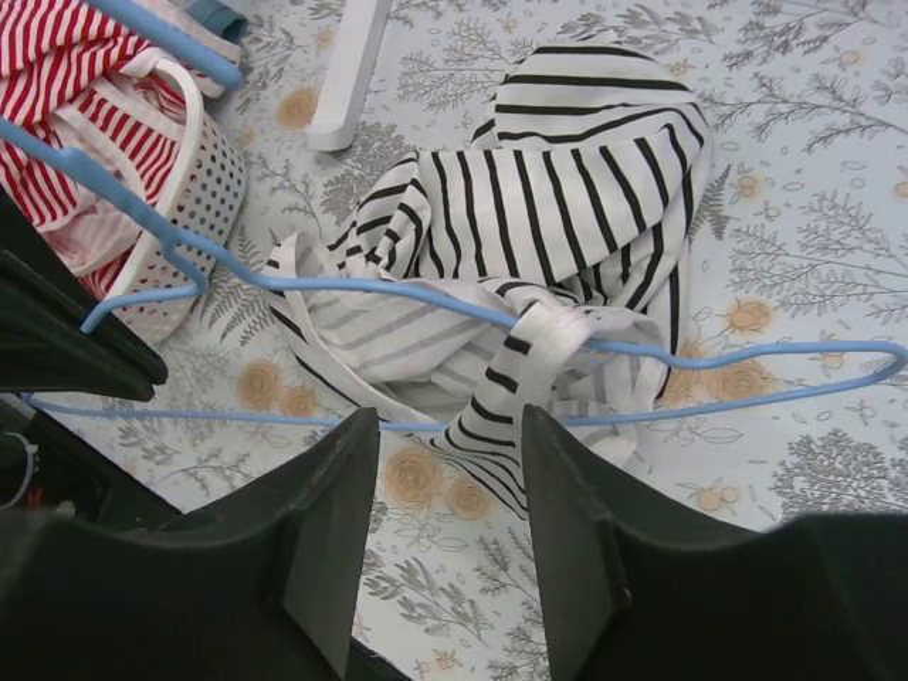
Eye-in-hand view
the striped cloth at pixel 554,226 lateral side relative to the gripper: right
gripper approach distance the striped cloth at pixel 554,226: 17 centimeters
